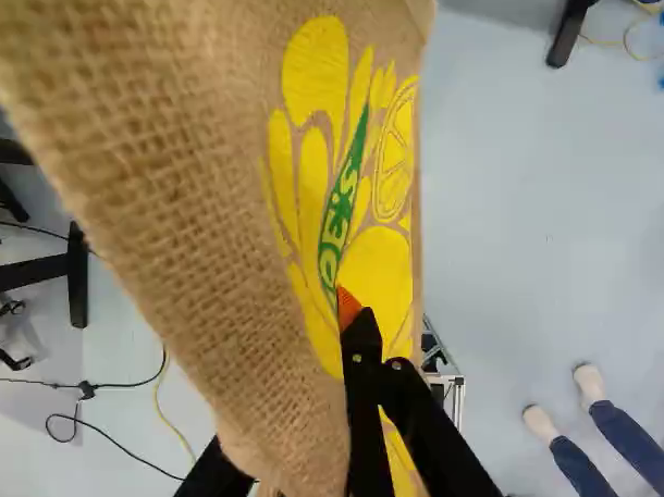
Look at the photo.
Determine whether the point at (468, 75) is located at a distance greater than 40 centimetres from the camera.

yes

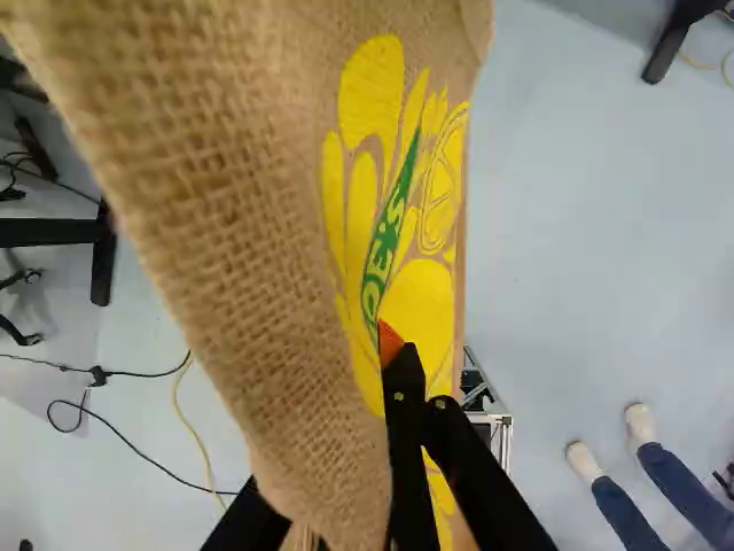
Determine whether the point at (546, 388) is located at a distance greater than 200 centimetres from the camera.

no

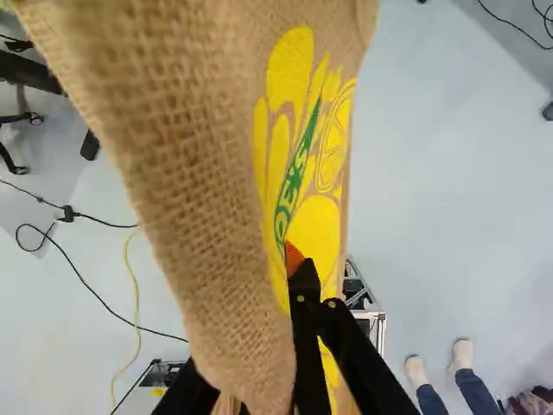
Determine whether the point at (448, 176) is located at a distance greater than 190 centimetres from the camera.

no

